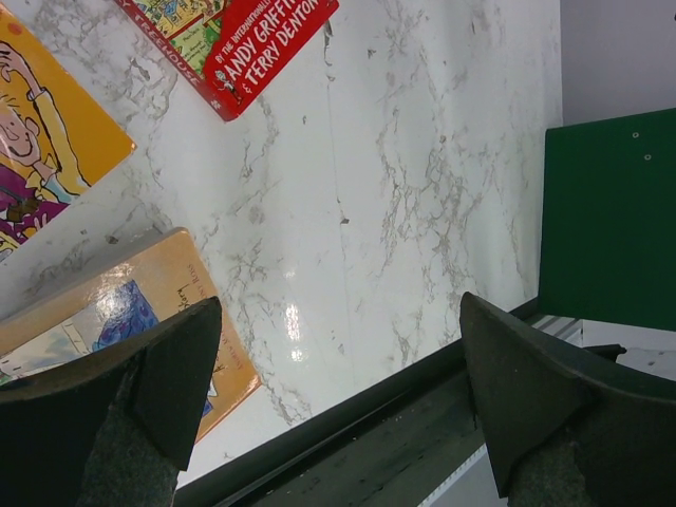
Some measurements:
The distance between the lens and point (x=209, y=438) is 10.9 inches.
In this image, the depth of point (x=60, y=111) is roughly 7.6 inches.
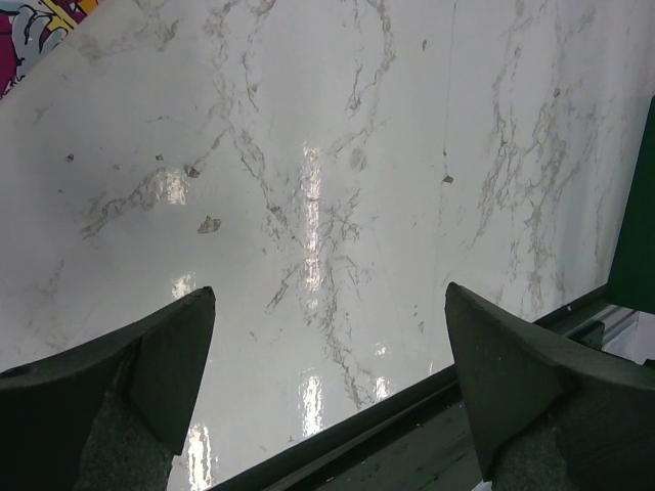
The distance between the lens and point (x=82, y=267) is 6.0 inches.
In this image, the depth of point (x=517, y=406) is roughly 3.6 inches.
